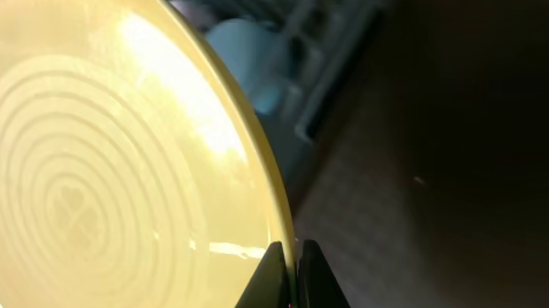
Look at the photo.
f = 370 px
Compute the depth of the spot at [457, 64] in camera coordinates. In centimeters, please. 30.6 centimeters
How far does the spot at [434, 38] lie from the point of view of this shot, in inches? 12.9 inches
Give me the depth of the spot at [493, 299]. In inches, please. 9.6 inches
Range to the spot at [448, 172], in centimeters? 28.6 centimeters
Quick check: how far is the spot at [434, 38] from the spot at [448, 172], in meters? 0.126 meters
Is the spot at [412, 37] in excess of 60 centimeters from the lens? no
